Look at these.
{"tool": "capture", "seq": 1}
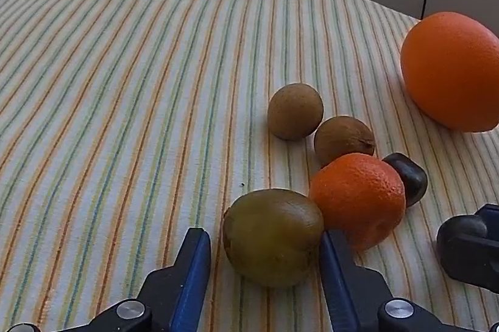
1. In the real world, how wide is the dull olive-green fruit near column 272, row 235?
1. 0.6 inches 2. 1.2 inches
2.
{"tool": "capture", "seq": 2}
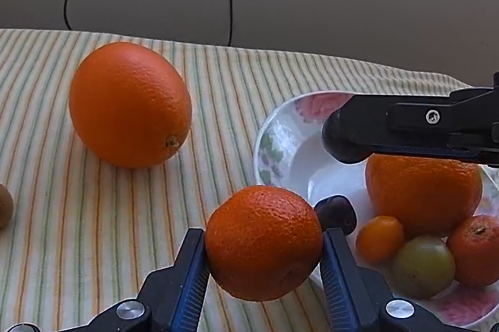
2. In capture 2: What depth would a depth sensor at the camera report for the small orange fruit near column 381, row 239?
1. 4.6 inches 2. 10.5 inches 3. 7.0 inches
3.
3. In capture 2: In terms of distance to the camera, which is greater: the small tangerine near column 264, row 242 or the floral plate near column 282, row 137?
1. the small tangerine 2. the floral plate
2.
